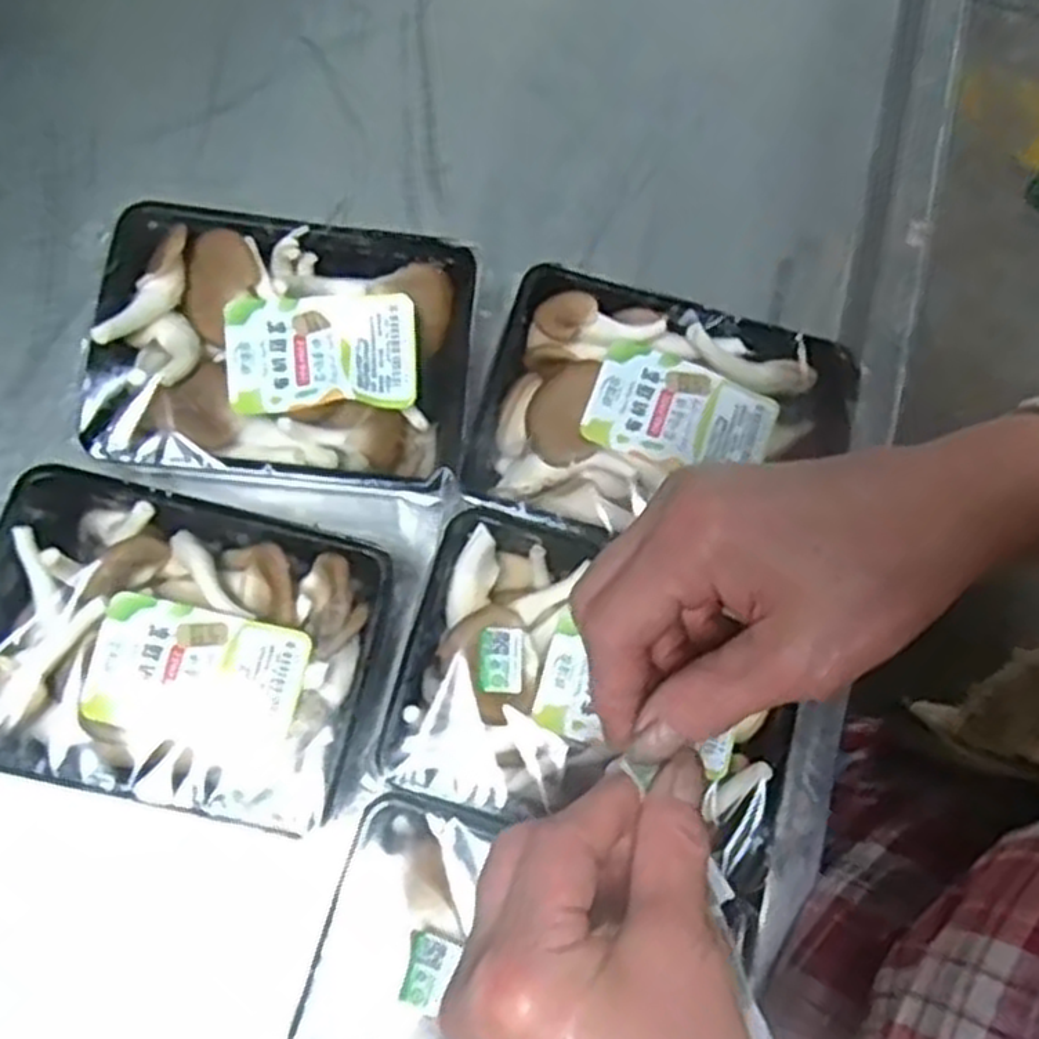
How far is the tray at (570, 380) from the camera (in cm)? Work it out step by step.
Edges: (494, 353), (846, 448)
Physical size ≈ 16.7 cm
Size in pixels = √((846 - 494)² + (448 - 353)²) = 365 px
Focal length ≈ 980 px
Distance = focal length · physical size / size in pixels = 980 · 16.7 / 365 = 44.8 cm
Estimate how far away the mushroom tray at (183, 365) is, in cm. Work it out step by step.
Edges: (88, 332), (467, 375)
Physical size ≈ 17.4 cm
Size in pixels = √((467 - 88)² + (375 - 332)²) = 381 px
Distance = focal length · physical size / size in pixels = 980 · 17.4 / 381 = 44.8 cm
